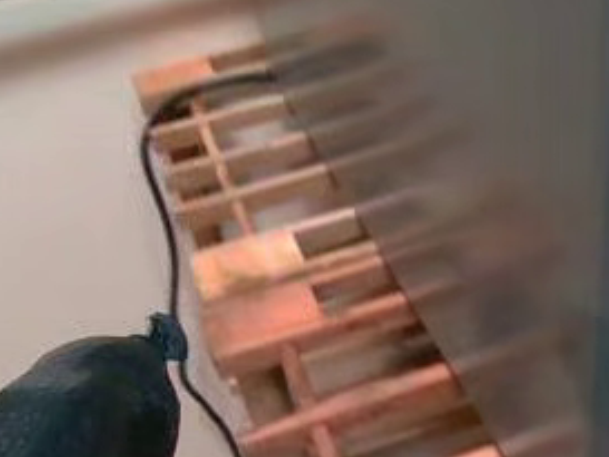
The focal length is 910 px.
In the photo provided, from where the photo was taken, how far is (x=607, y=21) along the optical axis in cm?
16.0

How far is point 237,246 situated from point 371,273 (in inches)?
2.84

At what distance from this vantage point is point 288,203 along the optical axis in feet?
1.662

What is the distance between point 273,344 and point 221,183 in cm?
15.8

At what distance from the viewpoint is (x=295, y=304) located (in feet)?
1.342

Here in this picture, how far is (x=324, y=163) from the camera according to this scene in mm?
508

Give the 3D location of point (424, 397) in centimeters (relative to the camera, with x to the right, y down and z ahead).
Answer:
(4.9, 6.9, 36.0)

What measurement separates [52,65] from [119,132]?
59mm

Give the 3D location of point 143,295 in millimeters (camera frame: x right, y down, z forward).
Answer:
(-116, 50, 661)

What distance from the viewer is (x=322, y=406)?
1.172 feet

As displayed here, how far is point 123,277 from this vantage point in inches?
25.55

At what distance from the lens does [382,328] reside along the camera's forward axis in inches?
15.76

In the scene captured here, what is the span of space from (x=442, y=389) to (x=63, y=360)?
0.292m

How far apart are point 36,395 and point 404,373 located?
1.083 feet

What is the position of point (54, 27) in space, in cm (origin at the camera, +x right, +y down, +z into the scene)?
(-14.6, -11.7, 54.4)

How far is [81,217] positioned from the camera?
617mm

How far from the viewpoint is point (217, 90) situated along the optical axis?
582mm
